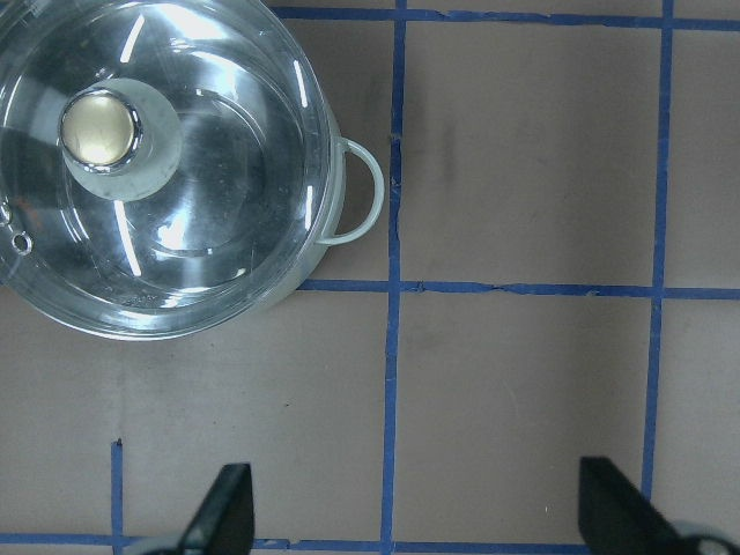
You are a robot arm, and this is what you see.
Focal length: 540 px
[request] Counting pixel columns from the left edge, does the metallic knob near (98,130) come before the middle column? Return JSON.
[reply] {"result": "yes"}
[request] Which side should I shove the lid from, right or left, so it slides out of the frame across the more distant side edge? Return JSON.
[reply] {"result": "left"}
